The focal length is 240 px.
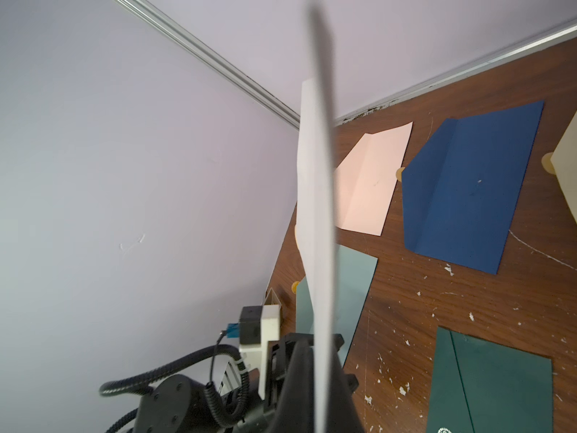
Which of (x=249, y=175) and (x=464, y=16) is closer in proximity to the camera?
(x=464, y=16)

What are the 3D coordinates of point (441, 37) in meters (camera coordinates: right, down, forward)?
(0.263, -0.286, 0.395)

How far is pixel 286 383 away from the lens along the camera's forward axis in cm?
7.3

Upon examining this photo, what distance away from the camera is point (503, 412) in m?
0.235

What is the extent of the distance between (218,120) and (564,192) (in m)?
0.729

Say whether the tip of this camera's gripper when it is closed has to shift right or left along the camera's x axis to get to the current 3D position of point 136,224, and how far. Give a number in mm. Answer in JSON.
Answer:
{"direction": "left", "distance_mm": 386}

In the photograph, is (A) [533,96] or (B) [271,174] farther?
(B) [271,174]

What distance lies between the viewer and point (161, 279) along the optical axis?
0.660m

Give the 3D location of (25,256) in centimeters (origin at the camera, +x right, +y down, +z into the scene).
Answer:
(-54.8, 7.8, 54.3)

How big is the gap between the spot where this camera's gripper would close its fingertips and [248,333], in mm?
224

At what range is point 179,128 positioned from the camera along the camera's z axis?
670 millimetres

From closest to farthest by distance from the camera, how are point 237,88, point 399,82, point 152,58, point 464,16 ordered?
point 464,16, point 399,82, point 152,58, point 237,88

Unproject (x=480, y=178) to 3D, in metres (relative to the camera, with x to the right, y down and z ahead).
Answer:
(0.279, -0.051, 0.331)

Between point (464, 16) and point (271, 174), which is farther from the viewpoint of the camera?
point (271, 174)

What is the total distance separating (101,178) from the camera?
23.52 inches

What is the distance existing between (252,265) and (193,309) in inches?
7.82

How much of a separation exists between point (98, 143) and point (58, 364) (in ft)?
1.550

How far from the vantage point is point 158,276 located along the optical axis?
657 millimetres

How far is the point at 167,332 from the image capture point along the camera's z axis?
0.669 meters

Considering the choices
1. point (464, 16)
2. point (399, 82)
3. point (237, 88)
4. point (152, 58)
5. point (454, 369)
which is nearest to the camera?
point (454, 369)

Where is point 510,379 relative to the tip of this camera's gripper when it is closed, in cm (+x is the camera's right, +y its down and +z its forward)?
(23.0, 11.2, 14.5)

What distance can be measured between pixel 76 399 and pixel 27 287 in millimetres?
268

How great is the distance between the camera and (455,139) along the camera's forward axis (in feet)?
1.255

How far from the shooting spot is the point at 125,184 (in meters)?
0.620

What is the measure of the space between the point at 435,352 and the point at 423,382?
4.0 cm

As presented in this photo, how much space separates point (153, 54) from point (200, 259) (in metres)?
0.511

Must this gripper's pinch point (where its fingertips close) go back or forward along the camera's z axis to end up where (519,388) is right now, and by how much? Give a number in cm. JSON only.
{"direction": "forward", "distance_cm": 13.8}
